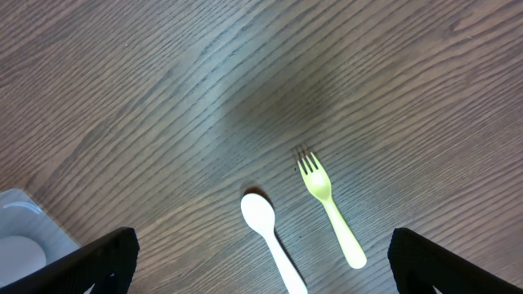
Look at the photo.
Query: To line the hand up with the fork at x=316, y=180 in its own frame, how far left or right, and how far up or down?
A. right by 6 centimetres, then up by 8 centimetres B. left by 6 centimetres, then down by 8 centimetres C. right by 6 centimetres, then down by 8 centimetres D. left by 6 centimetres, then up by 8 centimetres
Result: C
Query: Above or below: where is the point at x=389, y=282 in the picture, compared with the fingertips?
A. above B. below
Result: B
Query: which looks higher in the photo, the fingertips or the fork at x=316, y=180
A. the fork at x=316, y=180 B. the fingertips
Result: A
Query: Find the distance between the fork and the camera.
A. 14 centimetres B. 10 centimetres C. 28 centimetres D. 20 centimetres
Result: C
